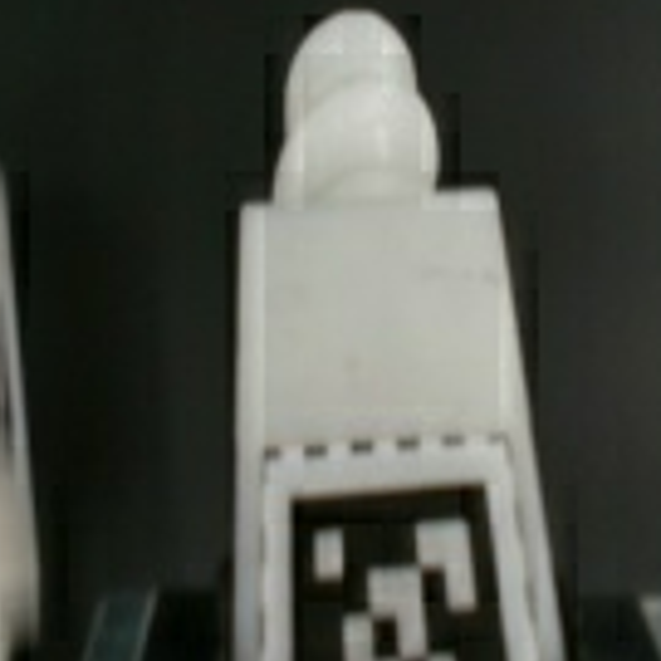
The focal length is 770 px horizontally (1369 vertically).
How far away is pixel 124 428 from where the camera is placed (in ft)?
0.609

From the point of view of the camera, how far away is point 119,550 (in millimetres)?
183

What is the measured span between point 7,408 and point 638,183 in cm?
15.2

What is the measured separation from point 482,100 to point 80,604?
11.7 cm

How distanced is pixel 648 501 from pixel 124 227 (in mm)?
130

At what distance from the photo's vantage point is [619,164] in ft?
0.624

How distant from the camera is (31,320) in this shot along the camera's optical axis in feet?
0.618

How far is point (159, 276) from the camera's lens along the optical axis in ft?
0.621

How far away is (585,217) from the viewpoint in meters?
0.189

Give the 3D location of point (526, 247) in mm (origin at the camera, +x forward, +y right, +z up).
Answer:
(188, 48, 11)

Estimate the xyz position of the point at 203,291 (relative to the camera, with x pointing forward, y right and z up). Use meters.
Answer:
(0.189, -0.031, 0.005)

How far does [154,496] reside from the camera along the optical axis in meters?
0.184

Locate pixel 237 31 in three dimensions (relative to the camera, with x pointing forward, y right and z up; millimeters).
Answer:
(196, -24, 43)

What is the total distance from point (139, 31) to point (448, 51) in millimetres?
79

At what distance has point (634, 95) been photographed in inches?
7.56

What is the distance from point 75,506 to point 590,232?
0.421 feet

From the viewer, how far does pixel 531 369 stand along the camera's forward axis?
0.185 m

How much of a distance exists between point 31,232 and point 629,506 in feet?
0.484
